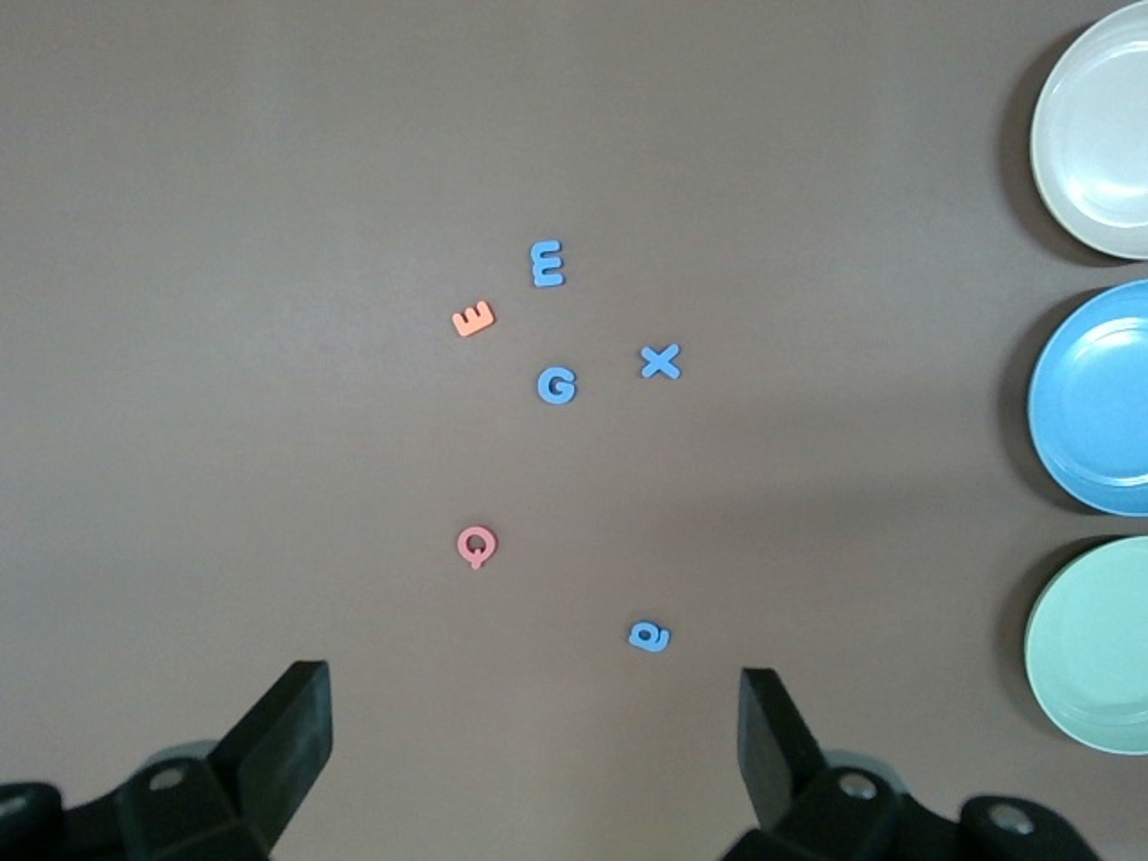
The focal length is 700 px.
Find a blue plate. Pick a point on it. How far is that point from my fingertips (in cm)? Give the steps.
Where the fingertips would meet: at (536, 701), depth ≈ 16.4 cm
Blue plate: at (1089, 381), depth ≈ 58.6 cm
Ahead = object depth - fingertip depth = 58.6 - 16.4 = 42.2 cm
Right of the fingertips ≈ 44.4 cm
Down from the fingertips ≈ -11.1 cm
Straight-line distance = √(ahead² + right² + down²) = √(42.2² + 44.4² + (-11.1)²) = 62.3 cm
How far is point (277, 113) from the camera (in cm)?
58.2
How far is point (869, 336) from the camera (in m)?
0.59
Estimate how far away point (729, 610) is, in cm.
62.5
